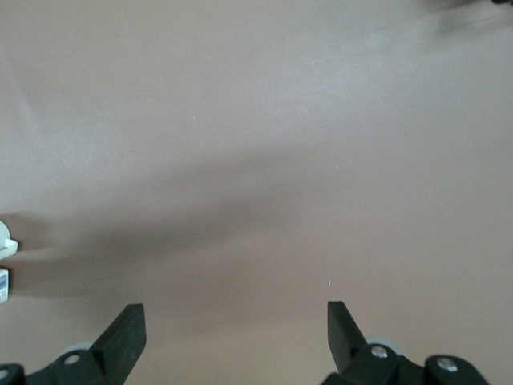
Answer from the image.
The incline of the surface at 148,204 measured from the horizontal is 0°.
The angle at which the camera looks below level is 76°.
